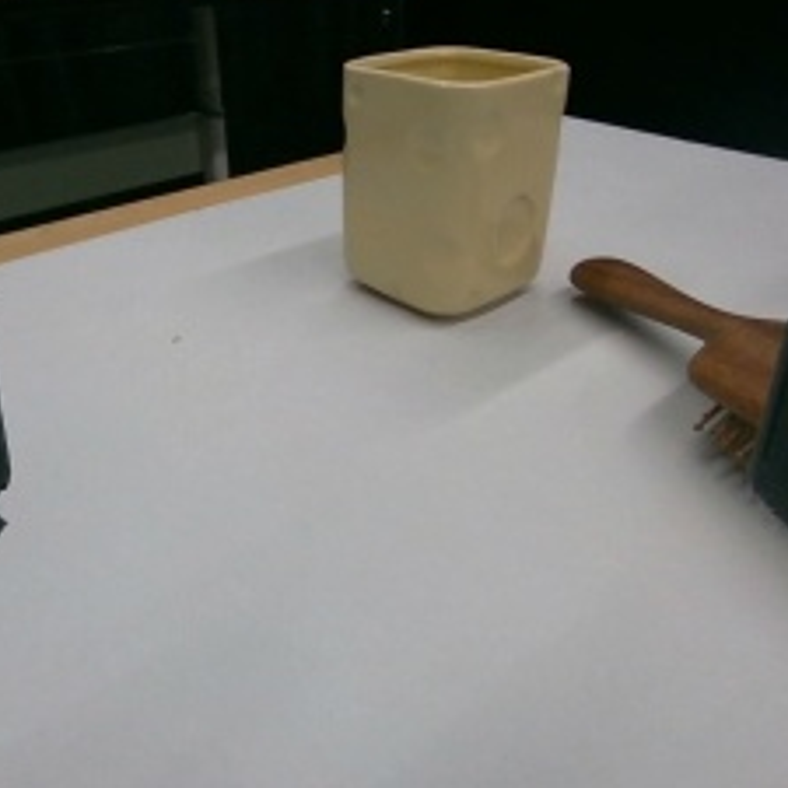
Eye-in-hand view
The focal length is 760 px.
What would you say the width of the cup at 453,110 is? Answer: about 96 millimeters
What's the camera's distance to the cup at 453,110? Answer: about 307 millimeters
